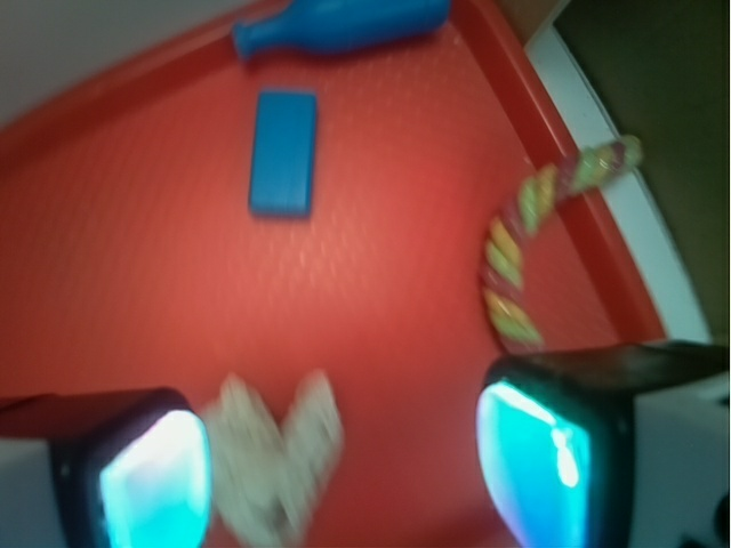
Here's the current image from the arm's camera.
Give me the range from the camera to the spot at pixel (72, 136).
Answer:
0.19 metres
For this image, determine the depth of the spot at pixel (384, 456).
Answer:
0.19 metres
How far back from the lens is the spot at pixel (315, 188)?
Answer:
0.20 metres
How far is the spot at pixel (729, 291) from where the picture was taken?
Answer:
0.19 metres
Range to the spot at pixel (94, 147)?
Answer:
0.19 metres
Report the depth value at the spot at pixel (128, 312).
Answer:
0.19 metres
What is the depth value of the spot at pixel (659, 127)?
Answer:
0.19 metres
